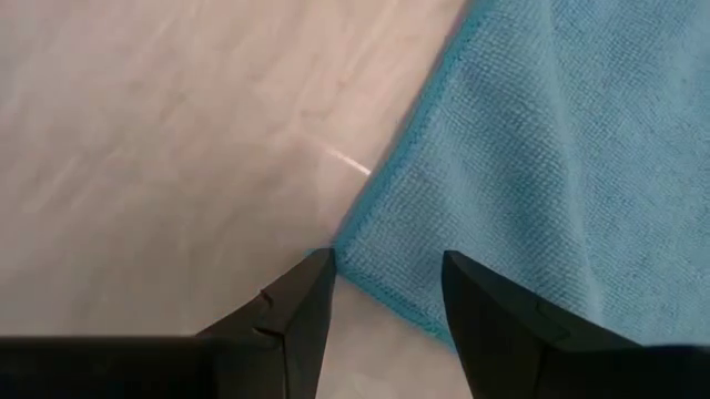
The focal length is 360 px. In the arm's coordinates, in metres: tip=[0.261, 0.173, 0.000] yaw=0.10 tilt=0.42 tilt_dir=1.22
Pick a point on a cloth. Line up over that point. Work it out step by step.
Cloth: pixel (389, 257)
Spot straight below the gripper: (385, 259)
Error right in the image ≈ 0.002 m
Error up in the image ≈ 0.001 m
Image right, in the arm's axes = (cos(yaw), sin(yaw)) = (cos(0.10), sin(0.10)) = (0.995, 0.100)
Image up, in the arm's axes = (-sin(yaw), cos(yaw)) = (-0.100, 0.995)
Move = error right · image right + error up · image up = 0.002 · (0.995, 0.100) + 0.001 · (-0.100, 0.995) = (0.002, 0.001) m
Goal = tip + move = (0.261, 0.173) + (0.002, 0.001) = (0.263, 0.174) m
Distance to move = √(0.002² + 0.001²) = 0.002 m
Already lined up (within 0.02 m)? 0.002 < 0.02, so yes
